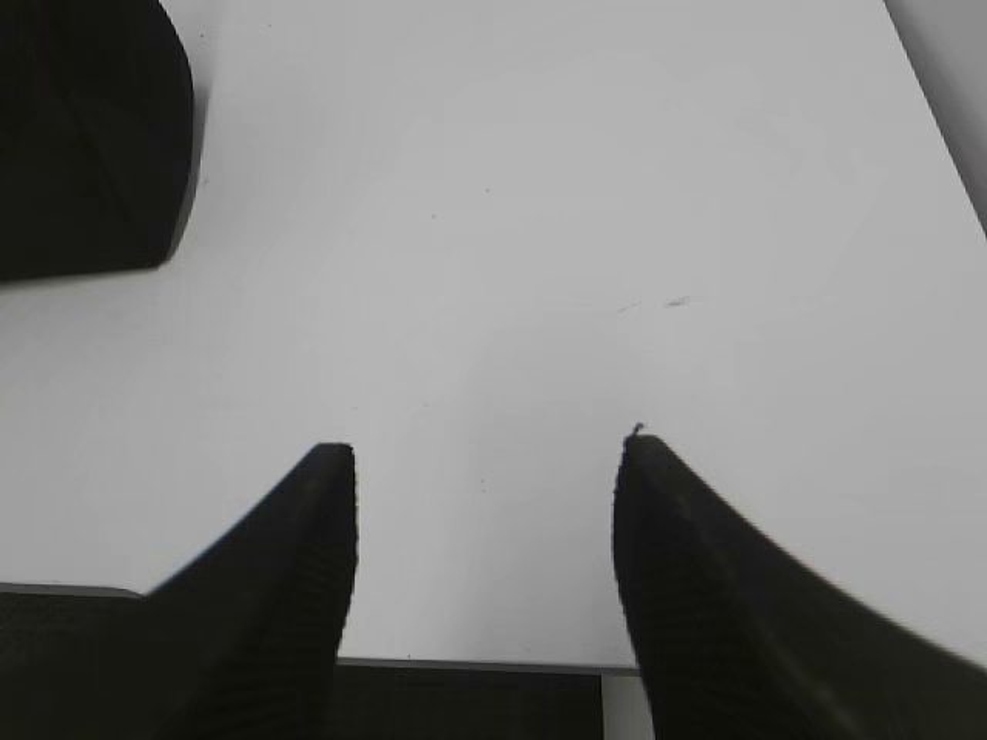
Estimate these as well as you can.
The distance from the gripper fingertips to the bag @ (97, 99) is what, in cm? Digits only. 32.2
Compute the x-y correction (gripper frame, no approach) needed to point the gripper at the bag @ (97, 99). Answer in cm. 17.4 to the left, 3.0 up
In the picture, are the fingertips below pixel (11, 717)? no
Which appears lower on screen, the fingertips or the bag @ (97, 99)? the fingertips
